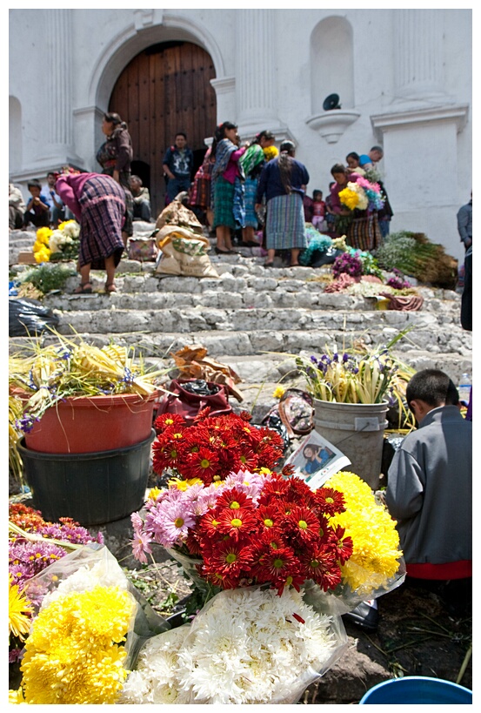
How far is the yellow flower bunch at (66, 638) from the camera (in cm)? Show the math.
Edges: (12, 703), (127, 592)
Actual span ≈ 33.5 cm
Apparent span = √((127 - 12)² + (703 - 592)²) = 160 px
Focal length ≈ 490 px
Distance from the camera = focal length · actual span / apparent span = 490 · 33.5 / 160 = 102.6 cm
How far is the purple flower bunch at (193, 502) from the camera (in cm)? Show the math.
Edges: (133, 534), (270, 474)
Actual span ≈ 34.7 cm
Apparent span = √((270 - 133)² + (534 - 474)²) = 150 px
Distance from the camera = focal length · actual span / apparent span = 490 · 34.7 / 150 = 113.4 cm
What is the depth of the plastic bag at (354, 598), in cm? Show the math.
Edges: (315, 608), (406, 573)
Actual span ≈ 23.9 cm
Apparent span = √((406 - 315)² + (608 - 573)²) = 97 px
Distance from the camera = focal length · actual span / apparent span = 490 · 23.9 / 97 = 120.7 cm
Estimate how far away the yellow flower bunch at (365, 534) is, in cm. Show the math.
Edges: (346, 471), (370, 597)
Actual span ≈ 31.3 cm
Apparent span = √((370 - 346)² + (597 - 471)²) = 128 px
Distance from the camera = focal length · actual span / apparent span = 490 · 31.3 / 128 = 119.8 cm
